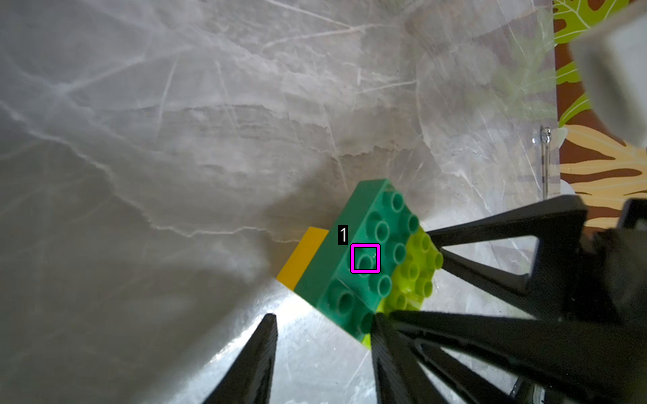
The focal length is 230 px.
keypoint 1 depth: 9.8 cm
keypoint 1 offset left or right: Right 1.8 cm
